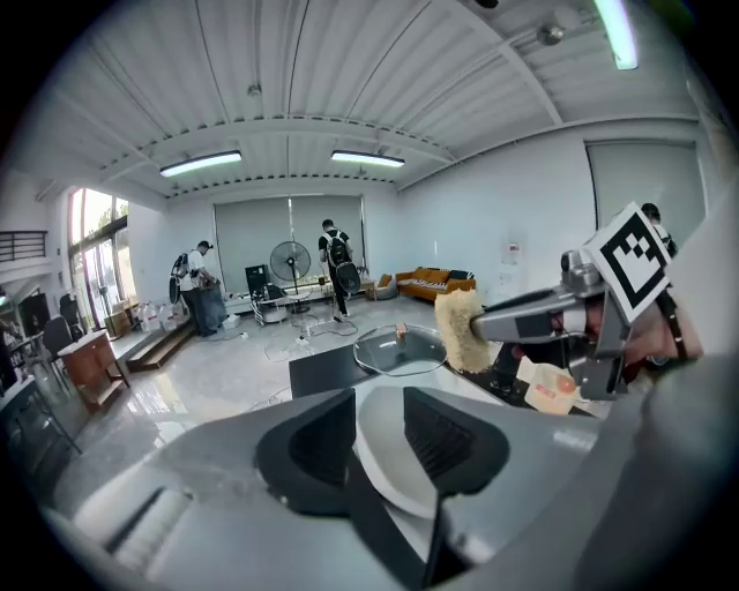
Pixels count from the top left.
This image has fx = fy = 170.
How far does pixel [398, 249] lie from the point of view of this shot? About 4.2 m from the camera.
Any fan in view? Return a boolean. True
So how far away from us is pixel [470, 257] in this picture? 2.7 m from the camera.
